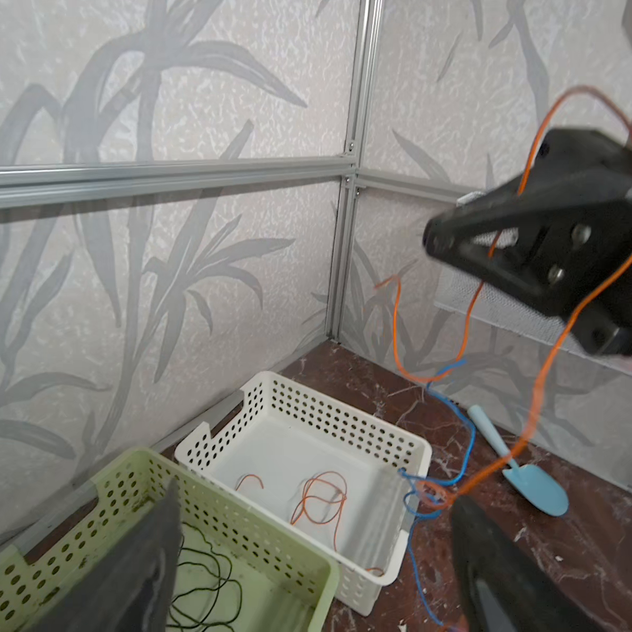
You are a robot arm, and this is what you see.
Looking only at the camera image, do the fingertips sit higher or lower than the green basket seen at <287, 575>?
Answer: Higher
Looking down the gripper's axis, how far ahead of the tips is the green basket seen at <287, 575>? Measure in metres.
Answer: About 0.172 metres
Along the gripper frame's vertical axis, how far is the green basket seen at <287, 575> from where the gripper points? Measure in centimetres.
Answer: Down: 34.4 centimetres
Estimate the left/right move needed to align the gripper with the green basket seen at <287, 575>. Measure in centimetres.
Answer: Left: 3.2 centimetres
